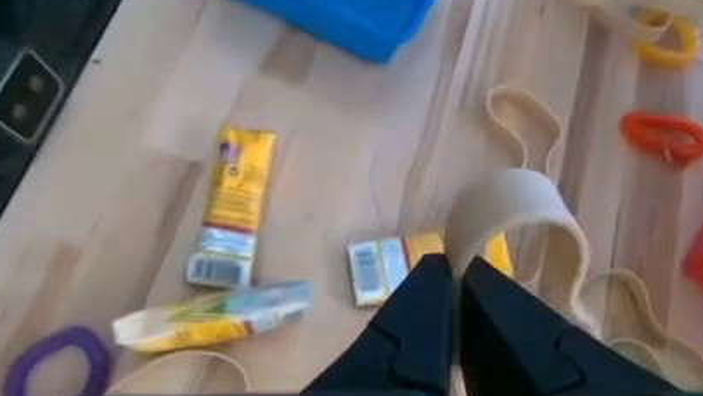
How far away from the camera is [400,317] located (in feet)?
0.252

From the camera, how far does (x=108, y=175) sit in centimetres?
35.1

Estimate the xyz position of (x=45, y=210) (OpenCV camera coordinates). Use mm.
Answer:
(-176, 7, 343)

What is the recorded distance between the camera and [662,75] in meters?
0.396

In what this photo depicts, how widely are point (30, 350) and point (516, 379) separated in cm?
32.2

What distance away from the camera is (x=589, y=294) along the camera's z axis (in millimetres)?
345

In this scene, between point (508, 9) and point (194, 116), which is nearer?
point (194, 116)

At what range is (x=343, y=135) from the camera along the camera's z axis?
0.367m

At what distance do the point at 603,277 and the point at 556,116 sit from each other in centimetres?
11.5

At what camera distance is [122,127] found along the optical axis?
360 millimetres

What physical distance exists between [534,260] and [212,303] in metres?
0.193

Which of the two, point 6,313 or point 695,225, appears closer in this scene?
point 6,313

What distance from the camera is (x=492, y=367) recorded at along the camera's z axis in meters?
0.076

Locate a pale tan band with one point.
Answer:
[522, 215]

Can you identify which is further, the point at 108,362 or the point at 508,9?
the point at 508,9

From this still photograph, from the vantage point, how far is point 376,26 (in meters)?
0.328

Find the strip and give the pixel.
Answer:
(483, 234)

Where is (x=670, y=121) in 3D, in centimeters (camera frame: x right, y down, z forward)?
(22.6, -5.4, 37.2)

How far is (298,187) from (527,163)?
152 mm
